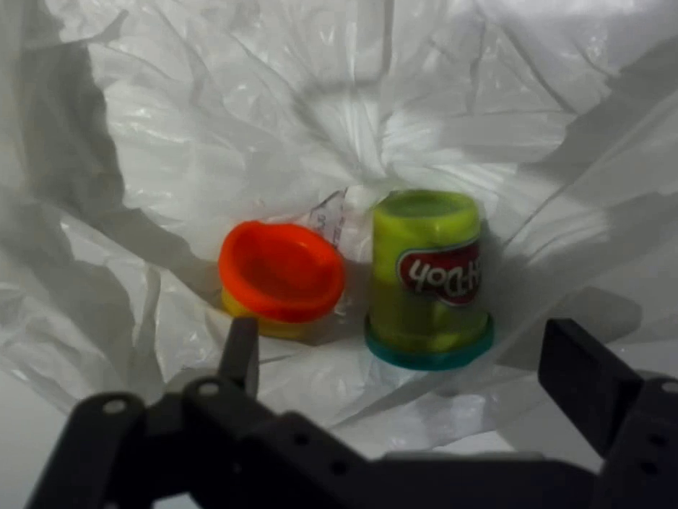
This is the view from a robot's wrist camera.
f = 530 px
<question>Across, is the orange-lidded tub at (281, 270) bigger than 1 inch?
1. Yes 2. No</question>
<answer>1</answer>
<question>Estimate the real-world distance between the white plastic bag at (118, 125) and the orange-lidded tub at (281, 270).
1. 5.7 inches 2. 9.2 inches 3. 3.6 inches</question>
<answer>3</answer>
